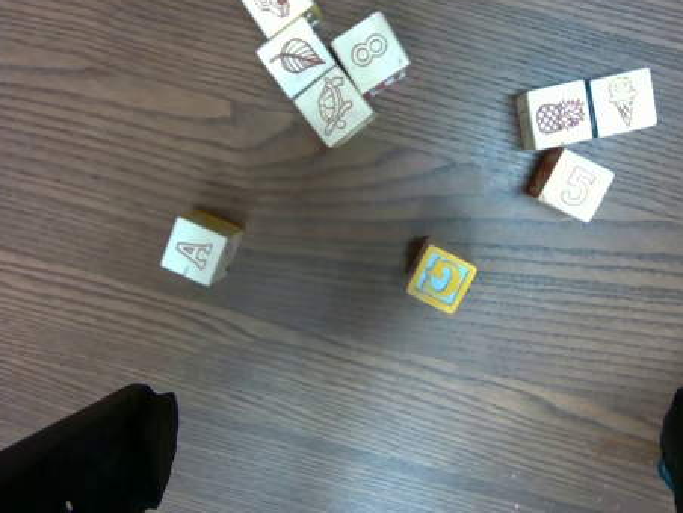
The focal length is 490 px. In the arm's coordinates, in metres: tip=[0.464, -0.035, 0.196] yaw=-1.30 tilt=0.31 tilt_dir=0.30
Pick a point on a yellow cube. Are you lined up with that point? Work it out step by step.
Yellow cube: at (445, 273)
Going straight down, the gripper lands at: (402, 248)
Offset right in the picture ~ 0.024 m
Offset up in the picture ~ -0.009 m
Picture right, in the arm's axes = (cos(yaw), sin(yaw)) = (cos(-1.30), sin(-1.30)) = (0.267, -0.964)
Picture up, in the arm's axes = (-sin(yaw), cos(yaw)) = (0.964, 0.267)
Move = offset right * picture right + offset up * picture up = 0.024 * (0.267, -0.964) + (-0.009) * (0.964, 0.267) = (-0.002, -0.026) m
Goal = tip + move = (0.464, -0.035) + (-0.002, -0.026) = (0.462, -0.061) m
Distance to move = sqrt((-0.002)**2 + (-0.026)**2) = 0.026 m
Lined up (within 0.02 m)? 0.026 >= 0.02, so no
